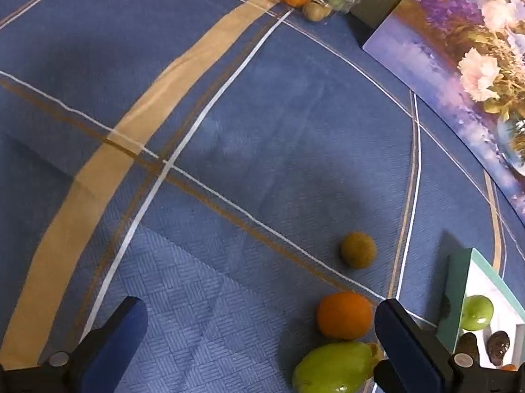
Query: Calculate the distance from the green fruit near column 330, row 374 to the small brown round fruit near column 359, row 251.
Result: Approximately 0.084 m.
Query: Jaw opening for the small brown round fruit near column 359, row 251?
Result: Approximately 0.025 m.
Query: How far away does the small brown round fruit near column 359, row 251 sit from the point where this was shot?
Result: Approximately 0.183 m.
